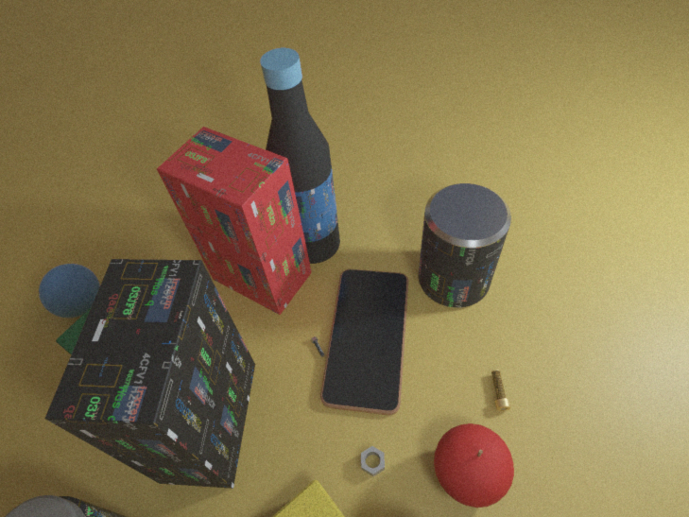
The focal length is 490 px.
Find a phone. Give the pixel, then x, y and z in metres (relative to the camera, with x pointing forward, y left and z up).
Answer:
(367, 343), at (0.470, -0.022, -0.082)

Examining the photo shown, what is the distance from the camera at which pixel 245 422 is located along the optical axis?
0.442 m

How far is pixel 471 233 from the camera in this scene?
41.2 centimetres

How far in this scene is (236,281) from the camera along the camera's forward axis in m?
0.497

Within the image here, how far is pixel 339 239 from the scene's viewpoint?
0.551 m

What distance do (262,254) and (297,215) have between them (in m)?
0.054

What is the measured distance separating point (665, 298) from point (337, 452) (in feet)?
1.160

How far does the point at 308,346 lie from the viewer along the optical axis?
481 millimetres

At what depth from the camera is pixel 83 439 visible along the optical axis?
1.000 ft

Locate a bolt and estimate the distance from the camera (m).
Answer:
[500, 392], 0.434 m

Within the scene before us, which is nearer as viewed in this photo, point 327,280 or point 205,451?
point 205,451

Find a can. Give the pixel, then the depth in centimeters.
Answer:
[461,243], 41.0 centimeters

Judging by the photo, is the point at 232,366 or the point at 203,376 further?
the point at 232,366

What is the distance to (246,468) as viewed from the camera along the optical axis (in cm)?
41.8

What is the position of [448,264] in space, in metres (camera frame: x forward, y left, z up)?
(0.436, -0.093, -0.005)

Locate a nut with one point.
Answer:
[375,453]

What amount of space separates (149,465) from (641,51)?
828 mm

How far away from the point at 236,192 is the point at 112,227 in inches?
11.60

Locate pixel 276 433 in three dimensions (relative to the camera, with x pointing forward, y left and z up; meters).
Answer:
(0.434, 0.061, -0.156)

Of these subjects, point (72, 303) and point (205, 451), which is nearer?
point (205, 451)

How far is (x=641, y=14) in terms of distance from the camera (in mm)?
783
